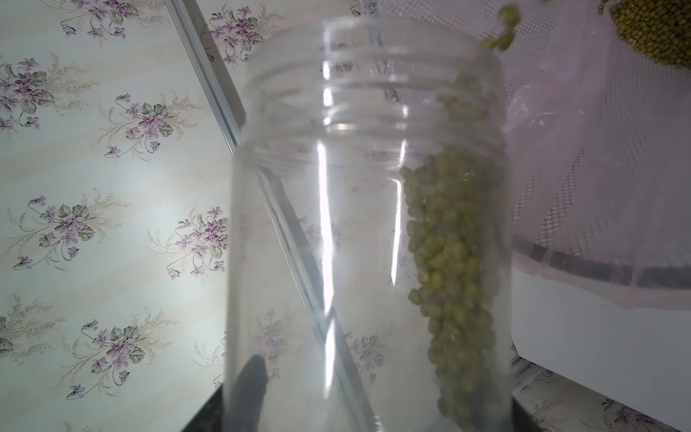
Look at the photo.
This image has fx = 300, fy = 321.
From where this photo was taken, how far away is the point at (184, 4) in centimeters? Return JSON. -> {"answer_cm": 58.1}
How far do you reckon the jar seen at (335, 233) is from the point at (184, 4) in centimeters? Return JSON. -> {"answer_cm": 71.0}
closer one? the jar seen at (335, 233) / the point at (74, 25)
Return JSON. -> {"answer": "jar seen at (335, 233)"}
